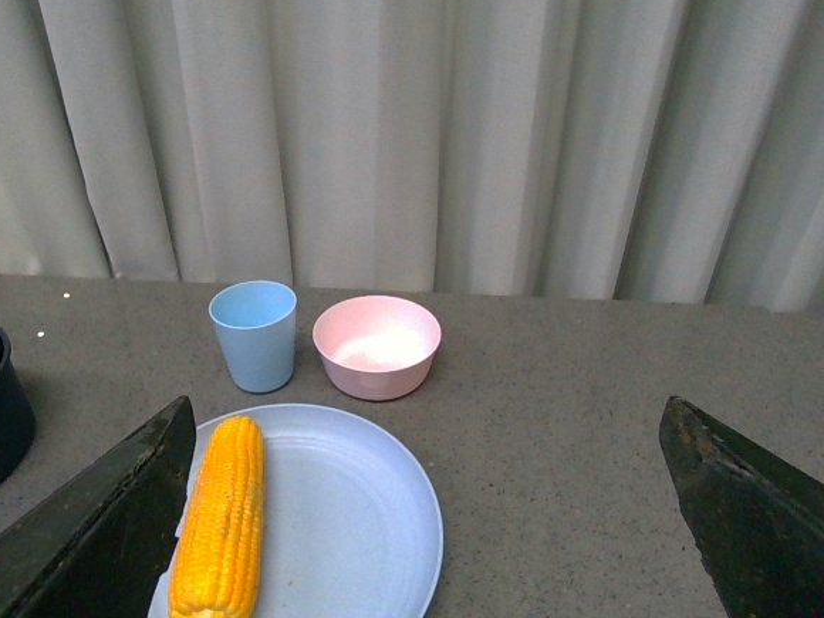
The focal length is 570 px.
To get the tool pointing straight at the corn at column 219, row 547, which way do I go and by how much? Tell me briefly.
=> About 9.7 cm to the left and 23.1 cm down.
What's the distance from my viewpoint to the corn at column 219, row 547? Tell me briefly.
=> Looks like 33.2 cm.
